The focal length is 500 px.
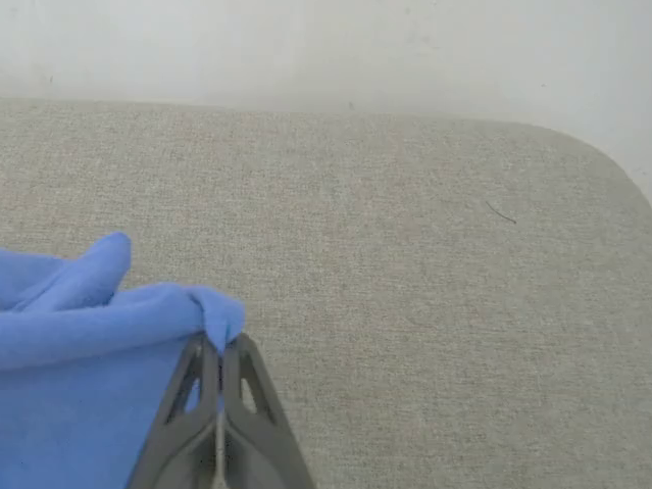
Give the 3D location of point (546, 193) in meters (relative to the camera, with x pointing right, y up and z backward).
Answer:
(0.140, 0.032, -0.364)

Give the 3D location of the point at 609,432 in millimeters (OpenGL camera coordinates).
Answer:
(130, -88, -256)

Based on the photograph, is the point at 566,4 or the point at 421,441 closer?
the point at 421,441

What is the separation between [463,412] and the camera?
0.791ft

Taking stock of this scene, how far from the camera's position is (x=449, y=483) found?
21.9cm

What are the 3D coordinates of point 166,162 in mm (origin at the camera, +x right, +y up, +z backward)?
(-99, 51, -303)

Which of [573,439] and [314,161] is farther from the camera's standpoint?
[314,161]

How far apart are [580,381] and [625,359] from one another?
3.5 cm

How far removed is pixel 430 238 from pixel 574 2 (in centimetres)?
26.9

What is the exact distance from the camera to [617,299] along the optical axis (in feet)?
1.038

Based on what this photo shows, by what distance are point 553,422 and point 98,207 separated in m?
0.253

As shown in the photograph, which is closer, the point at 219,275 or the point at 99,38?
the point at 219,275

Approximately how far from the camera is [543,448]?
0.792 feet

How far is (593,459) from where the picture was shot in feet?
0.803

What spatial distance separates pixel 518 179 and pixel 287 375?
0.737ft

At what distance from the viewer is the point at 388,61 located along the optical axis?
0.472m

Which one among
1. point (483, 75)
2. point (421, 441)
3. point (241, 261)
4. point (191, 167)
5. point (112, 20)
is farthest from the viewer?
point (483, 75)

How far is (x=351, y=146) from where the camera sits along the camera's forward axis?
353 millimetres

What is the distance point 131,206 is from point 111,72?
233 millimetres

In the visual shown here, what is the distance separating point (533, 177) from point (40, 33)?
1.319 feet

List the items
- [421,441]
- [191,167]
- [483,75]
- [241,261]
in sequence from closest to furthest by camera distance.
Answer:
[421,441]
[241,261]
[191,167]
[483,75]

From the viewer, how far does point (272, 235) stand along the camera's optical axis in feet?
0.922

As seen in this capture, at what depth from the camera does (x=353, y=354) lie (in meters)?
0.245
